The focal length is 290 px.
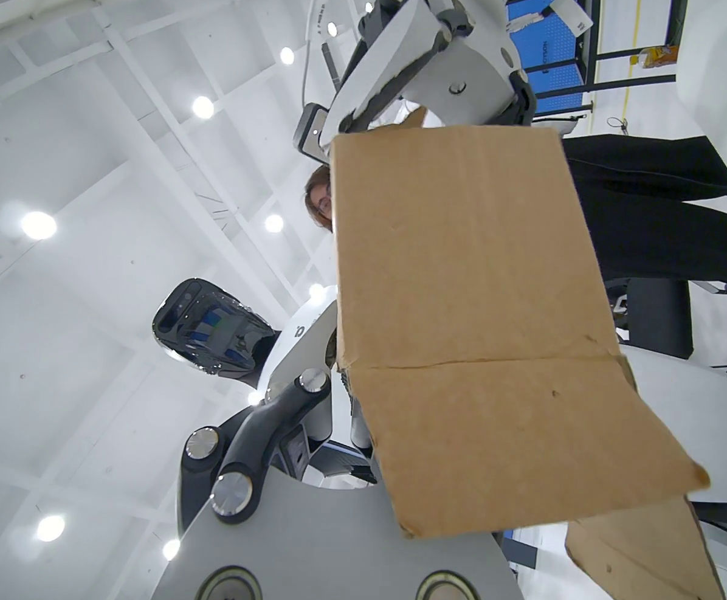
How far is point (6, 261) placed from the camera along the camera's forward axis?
2385 millimetres

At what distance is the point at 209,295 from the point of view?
1.759ft

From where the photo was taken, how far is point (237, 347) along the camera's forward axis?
53.6 centimetres

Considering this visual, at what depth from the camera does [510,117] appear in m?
0.166

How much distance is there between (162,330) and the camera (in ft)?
1.612

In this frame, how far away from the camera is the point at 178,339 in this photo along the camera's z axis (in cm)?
50.1

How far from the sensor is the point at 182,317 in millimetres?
509
